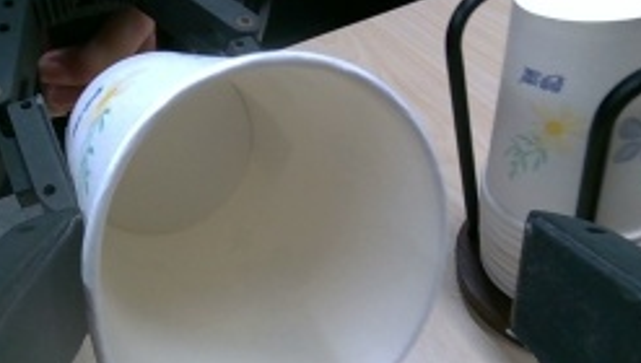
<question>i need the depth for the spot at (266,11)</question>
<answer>189 millimeters</answer>
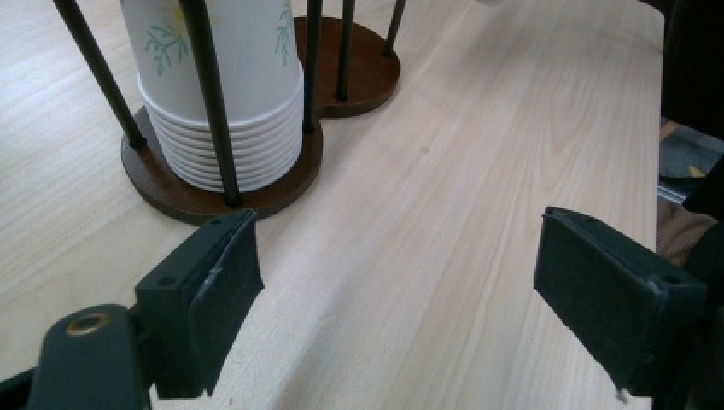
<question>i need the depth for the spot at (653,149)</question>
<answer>275 millimeters</answer>
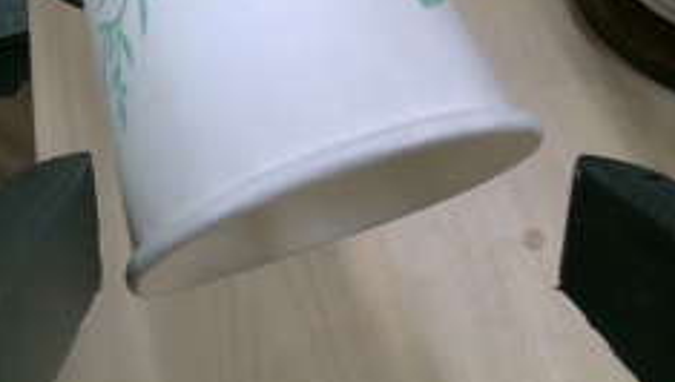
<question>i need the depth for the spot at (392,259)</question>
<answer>190 millimeters</answer>
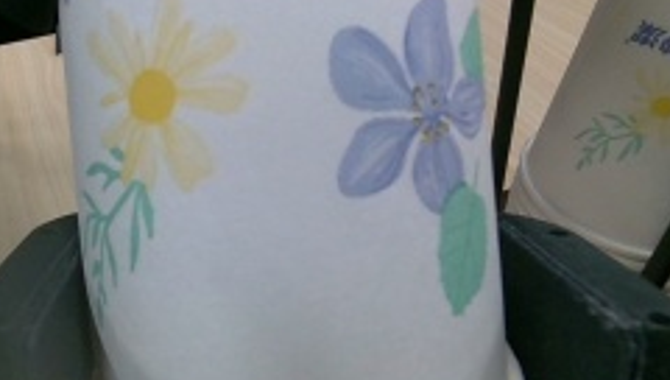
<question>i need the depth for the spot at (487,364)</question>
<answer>68 millimeters</answer>
